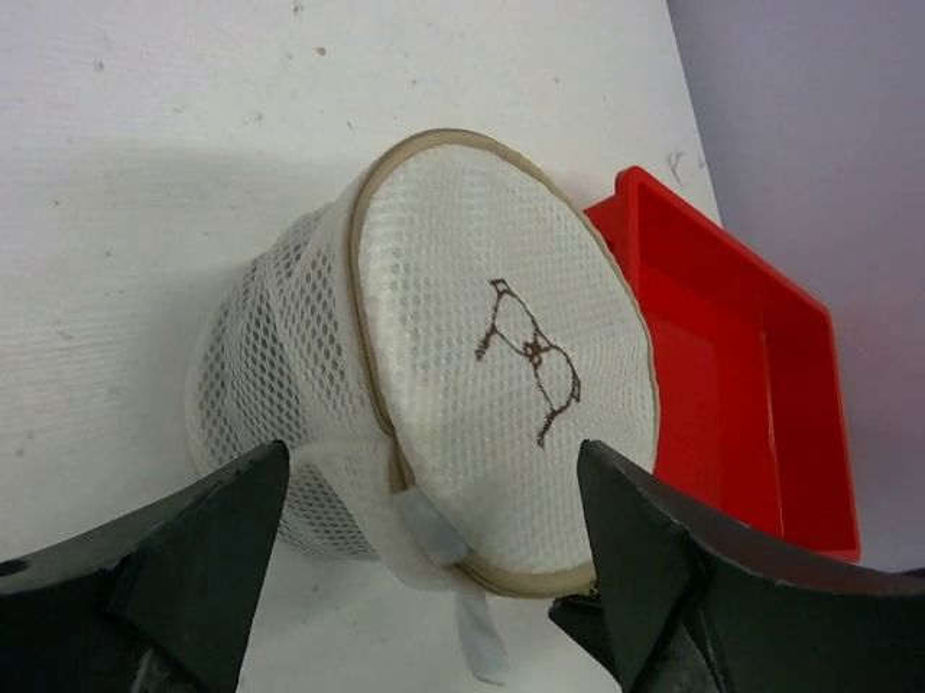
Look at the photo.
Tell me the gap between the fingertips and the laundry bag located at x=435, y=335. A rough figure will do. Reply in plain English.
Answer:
Straight-line range from the fingertips to the laundry bag located at x=435, y=335: 0.03 metres.
